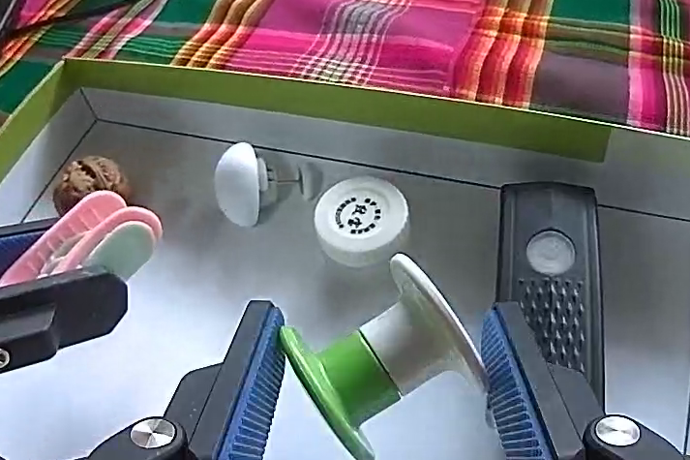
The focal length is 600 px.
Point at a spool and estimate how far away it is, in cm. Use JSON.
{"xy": [416, 339], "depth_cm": 10.9}
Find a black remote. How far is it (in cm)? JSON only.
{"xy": [551, 264], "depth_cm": 14.3}
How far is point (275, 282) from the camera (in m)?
0.176
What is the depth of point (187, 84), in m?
0.199
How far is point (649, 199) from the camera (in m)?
0.166
